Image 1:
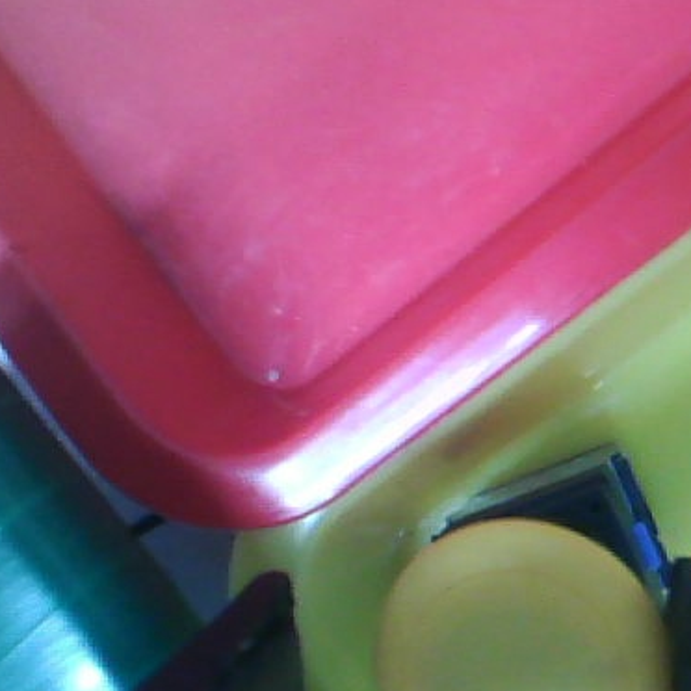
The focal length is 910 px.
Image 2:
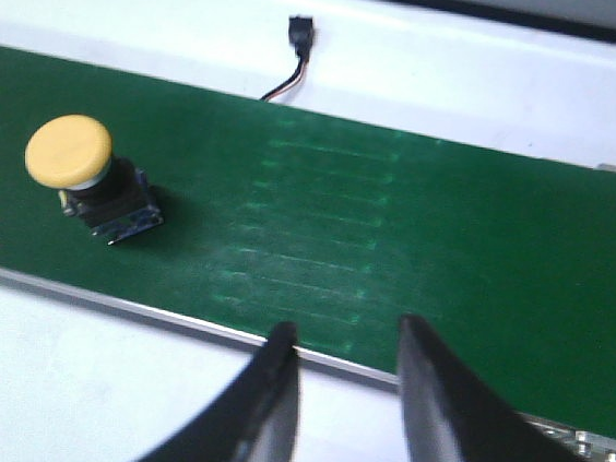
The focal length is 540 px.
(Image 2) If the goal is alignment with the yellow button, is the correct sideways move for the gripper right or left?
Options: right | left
left
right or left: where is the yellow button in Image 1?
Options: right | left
right
